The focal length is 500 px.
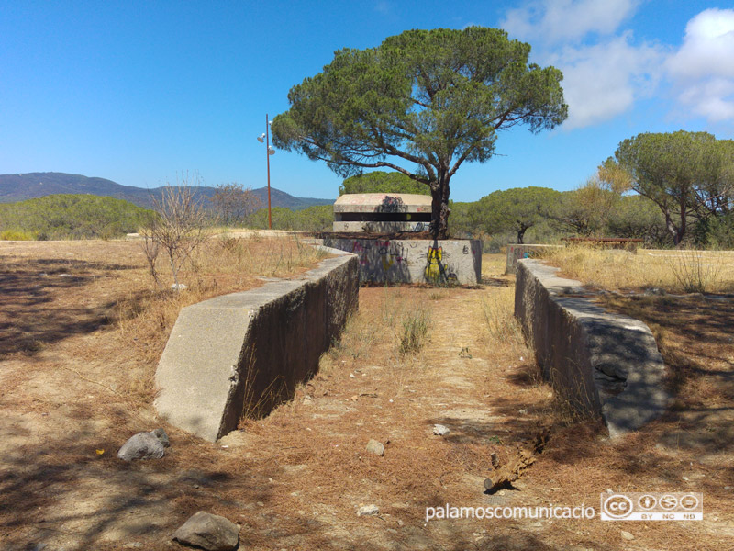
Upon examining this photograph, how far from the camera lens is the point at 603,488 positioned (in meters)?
2.53

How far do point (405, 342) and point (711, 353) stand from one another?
348 centimetres

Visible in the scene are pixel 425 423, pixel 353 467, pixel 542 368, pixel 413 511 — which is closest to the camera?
pixel 413 511

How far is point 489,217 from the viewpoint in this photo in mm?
32781

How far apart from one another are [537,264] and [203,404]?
6.45m

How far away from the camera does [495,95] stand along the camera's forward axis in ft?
43.7

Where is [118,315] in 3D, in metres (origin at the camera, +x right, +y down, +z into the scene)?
(-2.11, 0.34, 4.23)

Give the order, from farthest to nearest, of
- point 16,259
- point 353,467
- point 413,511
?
point 16,259, point 353,467, point 413,511

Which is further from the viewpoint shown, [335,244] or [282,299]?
[335,244]

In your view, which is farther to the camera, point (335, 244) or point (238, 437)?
point (335, 244)

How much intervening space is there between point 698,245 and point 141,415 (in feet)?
70.6

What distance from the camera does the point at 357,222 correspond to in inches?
699

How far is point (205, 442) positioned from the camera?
114 inches

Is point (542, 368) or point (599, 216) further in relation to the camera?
point (599, 216)

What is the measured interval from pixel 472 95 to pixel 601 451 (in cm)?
1100

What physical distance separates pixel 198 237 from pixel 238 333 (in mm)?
3417

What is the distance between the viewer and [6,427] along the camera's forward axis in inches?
98.3

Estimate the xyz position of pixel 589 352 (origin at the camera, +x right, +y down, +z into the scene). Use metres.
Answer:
(1.52, 0.52, 3.40)

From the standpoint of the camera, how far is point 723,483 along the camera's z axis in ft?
7.76

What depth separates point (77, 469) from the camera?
2.28m

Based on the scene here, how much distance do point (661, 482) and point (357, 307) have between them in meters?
6.67

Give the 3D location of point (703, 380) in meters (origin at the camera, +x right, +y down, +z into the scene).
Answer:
(2.11, 0.66, 3.12)

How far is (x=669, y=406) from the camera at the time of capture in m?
3.01
